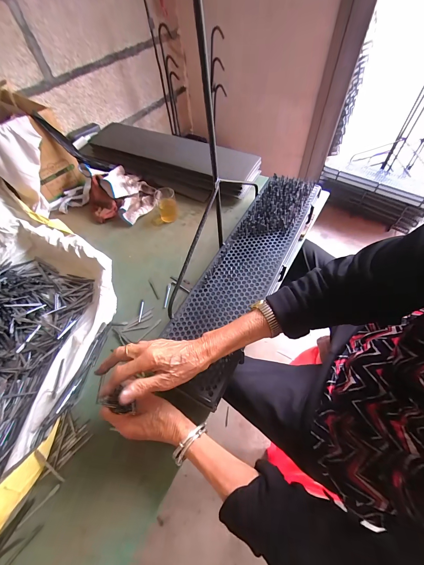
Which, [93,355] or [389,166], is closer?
[93,355]

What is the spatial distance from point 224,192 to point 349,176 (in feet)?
3.46

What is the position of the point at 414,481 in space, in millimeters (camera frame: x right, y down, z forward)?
(191, 188, 225)

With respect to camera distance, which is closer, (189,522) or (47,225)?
(47,225)

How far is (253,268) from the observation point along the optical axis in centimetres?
51.1

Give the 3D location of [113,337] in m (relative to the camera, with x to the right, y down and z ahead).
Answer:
(-0.211, 0.118, 0.514)

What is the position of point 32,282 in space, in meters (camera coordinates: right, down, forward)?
(-0.442, 0.000, 0.590)

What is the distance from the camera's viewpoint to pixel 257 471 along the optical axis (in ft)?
1.04

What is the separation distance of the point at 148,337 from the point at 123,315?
3.52 inches

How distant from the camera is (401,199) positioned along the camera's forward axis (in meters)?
1.30

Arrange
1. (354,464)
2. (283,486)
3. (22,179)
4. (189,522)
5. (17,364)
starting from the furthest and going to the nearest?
1. (189,522)
2. (22,179)
3. (17,364)
4. (354,464)
5. (283,486)

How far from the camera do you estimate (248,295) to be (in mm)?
475

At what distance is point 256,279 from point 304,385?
0.24 metres

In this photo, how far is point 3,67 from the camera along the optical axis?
0.76 m

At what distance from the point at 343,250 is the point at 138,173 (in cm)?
122.7

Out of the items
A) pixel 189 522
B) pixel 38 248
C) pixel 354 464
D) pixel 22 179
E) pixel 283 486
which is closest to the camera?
pixel 283 486

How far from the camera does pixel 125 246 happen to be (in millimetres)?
673

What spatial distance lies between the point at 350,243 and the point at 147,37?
1401 mm

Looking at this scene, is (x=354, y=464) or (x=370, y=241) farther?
(x=370, y=241)

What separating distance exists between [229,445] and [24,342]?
30.91 inches

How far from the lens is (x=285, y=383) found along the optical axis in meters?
0.51

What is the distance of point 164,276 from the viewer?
0.60 m

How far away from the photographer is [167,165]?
0.76 meters
